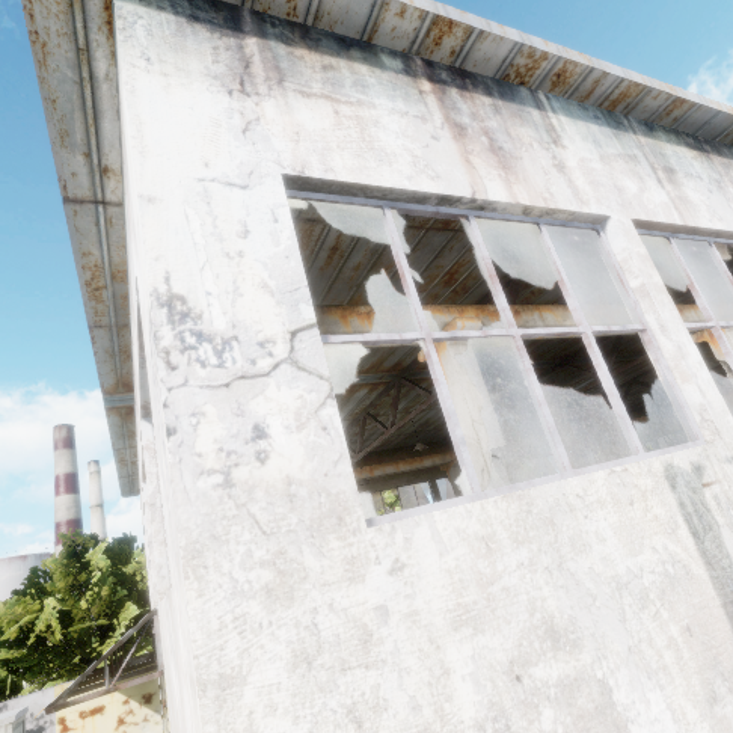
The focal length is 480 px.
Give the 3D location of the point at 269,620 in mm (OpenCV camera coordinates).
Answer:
(-480, 1263, 2355)

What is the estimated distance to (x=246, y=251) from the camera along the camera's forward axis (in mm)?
3278

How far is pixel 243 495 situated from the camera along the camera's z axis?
2.58 metres

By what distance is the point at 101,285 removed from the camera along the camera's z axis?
7516 mm

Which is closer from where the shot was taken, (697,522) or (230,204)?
(230,204)

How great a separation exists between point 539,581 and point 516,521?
393 millimetres

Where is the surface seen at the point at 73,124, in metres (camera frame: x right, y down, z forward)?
(-2.92, -2.40, 5.06)

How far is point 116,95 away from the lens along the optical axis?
4.89 m

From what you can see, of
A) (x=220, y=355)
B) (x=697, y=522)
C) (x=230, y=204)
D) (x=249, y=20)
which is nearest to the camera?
(x=220, y=355)

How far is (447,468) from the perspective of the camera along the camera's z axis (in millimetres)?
21481

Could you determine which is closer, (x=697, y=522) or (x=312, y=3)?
(x=697, y=522)

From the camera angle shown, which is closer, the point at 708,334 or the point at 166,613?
the point at 166,613

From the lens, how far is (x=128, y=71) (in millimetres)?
3570

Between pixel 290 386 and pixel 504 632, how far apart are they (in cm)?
195

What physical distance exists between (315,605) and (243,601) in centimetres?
37

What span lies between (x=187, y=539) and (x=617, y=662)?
9.11 feet

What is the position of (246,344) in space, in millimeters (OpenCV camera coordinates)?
(-725, -126, 2975)

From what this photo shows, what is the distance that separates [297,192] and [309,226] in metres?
3.53

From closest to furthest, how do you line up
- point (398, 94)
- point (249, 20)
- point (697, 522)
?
point (697, 522), point (249, 20), point (398, 94)

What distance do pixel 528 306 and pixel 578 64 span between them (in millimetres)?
3861

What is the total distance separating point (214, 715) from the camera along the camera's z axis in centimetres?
211

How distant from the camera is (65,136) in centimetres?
516

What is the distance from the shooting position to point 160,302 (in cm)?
289
